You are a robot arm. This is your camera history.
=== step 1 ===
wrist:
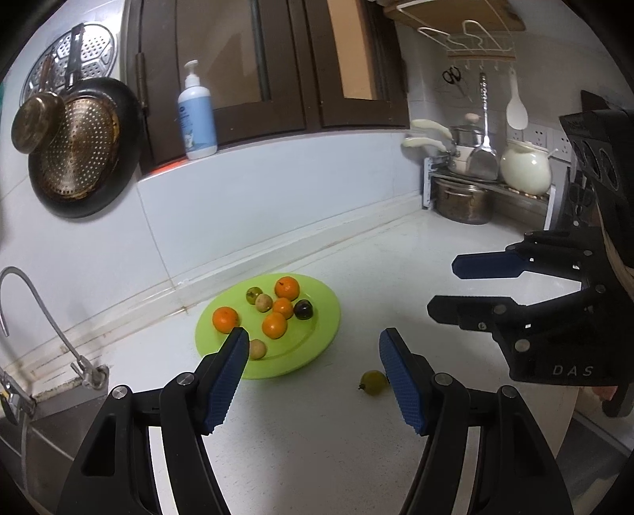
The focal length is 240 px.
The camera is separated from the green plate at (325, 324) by 322 millimeters.
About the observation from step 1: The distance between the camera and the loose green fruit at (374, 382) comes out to 229 millimeters.
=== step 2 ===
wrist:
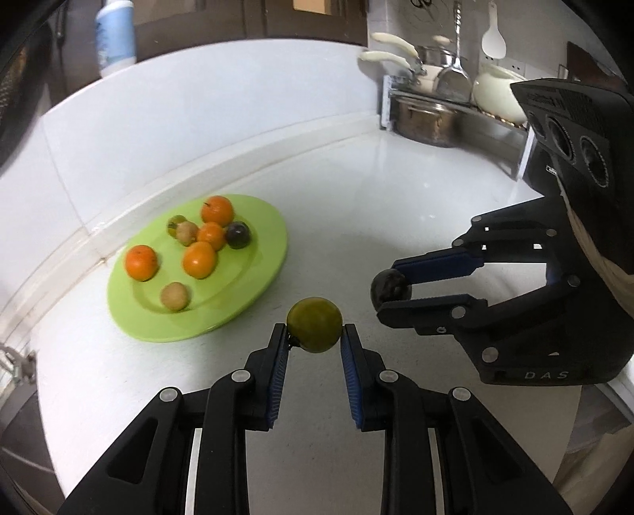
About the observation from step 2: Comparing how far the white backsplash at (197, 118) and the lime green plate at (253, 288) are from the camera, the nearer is the lime green plate.
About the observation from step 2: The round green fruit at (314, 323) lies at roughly 113 millimeters from the camera.
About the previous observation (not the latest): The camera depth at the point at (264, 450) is 192 millimeters.
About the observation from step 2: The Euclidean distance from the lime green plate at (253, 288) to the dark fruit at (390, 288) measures 112 millimeters.
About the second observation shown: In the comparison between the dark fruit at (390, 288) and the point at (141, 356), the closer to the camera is the dark fruit at (390, 288).
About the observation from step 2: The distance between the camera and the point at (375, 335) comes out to 182 millimeters.
